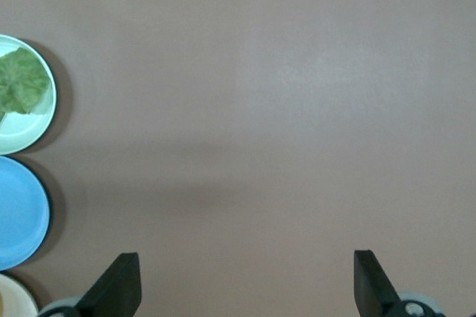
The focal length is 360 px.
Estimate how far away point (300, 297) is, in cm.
64.8
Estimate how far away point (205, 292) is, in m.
0.644
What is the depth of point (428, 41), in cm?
62.7
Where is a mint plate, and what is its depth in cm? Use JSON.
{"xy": [34, 132], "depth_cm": 60.4}
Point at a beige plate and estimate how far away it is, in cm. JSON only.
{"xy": [13, 300], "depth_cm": 62.3}
